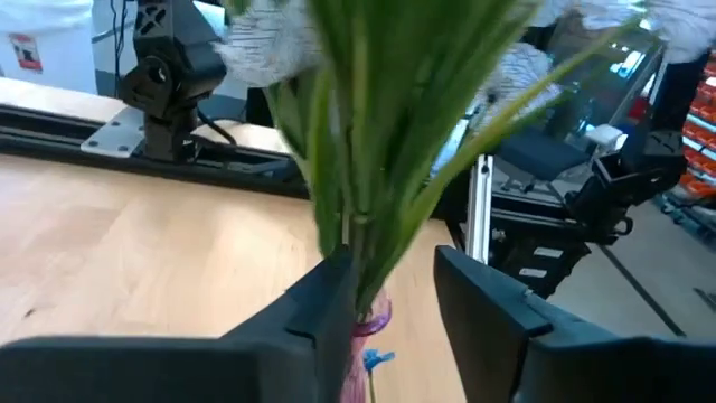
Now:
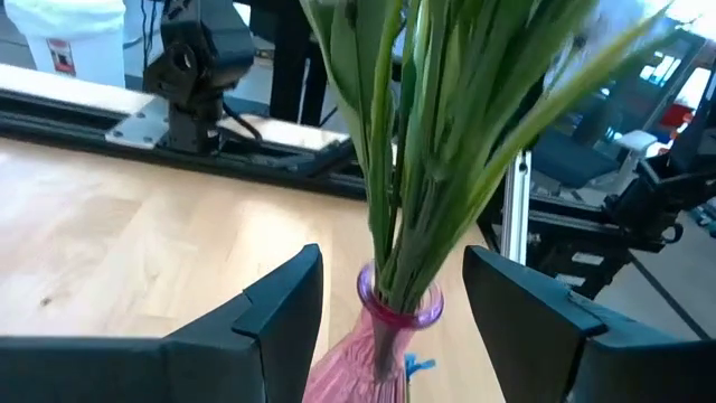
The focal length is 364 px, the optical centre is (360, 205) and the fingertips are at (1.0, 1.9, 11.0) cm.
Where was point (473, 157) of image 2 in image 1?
[394, 203]
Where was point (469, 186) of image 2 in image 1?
[399, 219]
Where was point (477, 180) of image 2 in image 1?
[405, 214]
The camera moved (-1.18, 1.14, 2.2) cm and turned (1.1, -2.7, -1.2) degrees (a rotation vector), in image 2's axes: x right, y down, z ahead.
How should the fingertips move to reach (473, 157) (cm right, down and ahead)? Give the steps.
Same point in image 1: (394, 203)
Lens distortion: small
Without the rotation = (394, 203) rotated by (-1.1, 2.7, 1.2) degrees = (411, 211)
Parallax in x = 411 − 473 = -62 px
Pixels from centre = 411 − 360 = 51 px
Depth = (focal length × move right − pixels from centre × move ahead) / parallax = (364 × (-1.18) − 51 × 2.2) / (-62) = (-429.52 − 112.2) / (-62) = -541.72 / (-62) = 8.7 cm
Right of the camera = (x − centre x) × depth / focal length = (473 − 360) × 8.7 / 364 = 2.7 cm
Down from the camera = (y − centre y) × depth / focal length = (157 − 205) × 8.7 / 364 = -1.1 cm
From the fingertips = (right, down, depth) − fingertips = (2.7, -1.1, 8.7) − (1.0, 1.9, 11.0) = (1.7, -3.0, -2.3) cm
Would closing now pinch that exact spot? no
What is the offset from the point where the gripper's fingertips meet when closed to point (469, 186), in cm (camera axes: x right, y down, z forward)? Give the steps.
Same point in image 1: (399, 219)
Lens distortion: small
Without the rotation = (399, 219) rotated by (-1.1, 2.7, 1.2) degrees = (416, 227)
Parallax in x = 416 − 469 = -53 px
Pixels from centre = 416 − 360 = 56 px
Depth = (focal length × move right − pixels from centre × move ahead) / parallax = (364 × (-1.18) − 56 × 2.2) / (-53) = (-429.52 − 123.2) / (-53) = -552.72 / (-53) = 10.4 cm
Right of the camera = (x − centre x) × depth / focal length = (469 − 360) × 10.4 / 364 = 3.1 cm
Down from the camera = (y − centre y) × depth / focal length = (186 − 205) × 10.4 / 364 = -0.5 cm
From the fingertips = (right, down, depth) − fingertips = (3.1, -0.5, 10.4) − (1.0, 1.9, 11.0) = (2.1, -2.4, -0.6) cm
Would closing now pinch that exact spot? no
